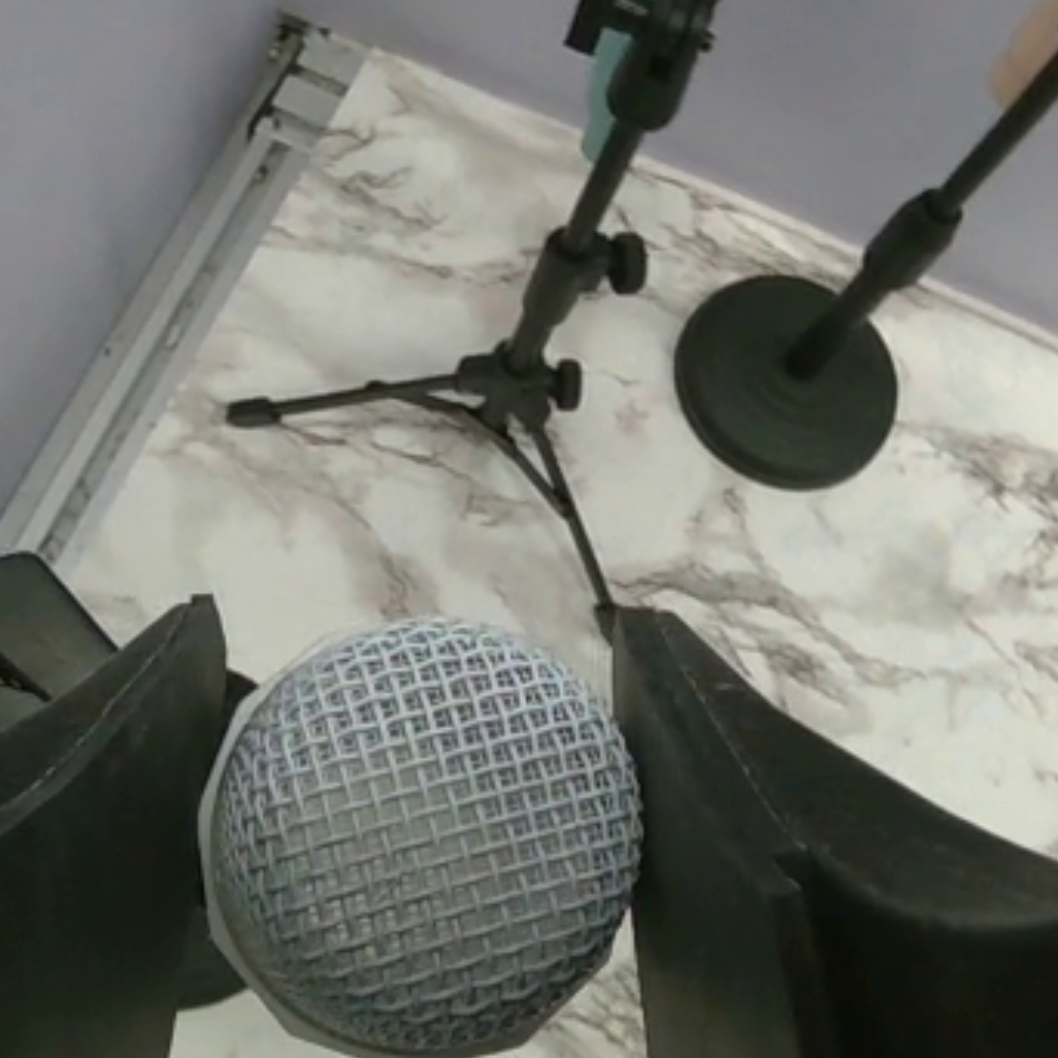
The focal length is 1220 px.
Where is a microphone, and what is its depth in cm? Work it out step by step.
Location: (425, 796)
Opposite edges: (346, 1050), (492, 629)
Size in pixels = √((492 − 346)² + (1050 − 629)²) = 446 px
Actual size ≈ 4.4 cm
Depth = focal length × actual size / size in pixels = 1220 × 4.4 / 446 = 12.0 cm
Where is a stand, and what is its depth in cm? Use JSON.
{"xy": [796, 409], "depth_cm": 56.6}
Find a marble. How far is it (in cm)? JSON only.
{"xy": [926, 610], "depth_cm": 55.8}
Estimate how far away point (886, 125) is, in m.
0.559
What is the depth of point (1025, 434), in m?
0.602
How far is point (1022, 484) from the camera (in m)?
0.592
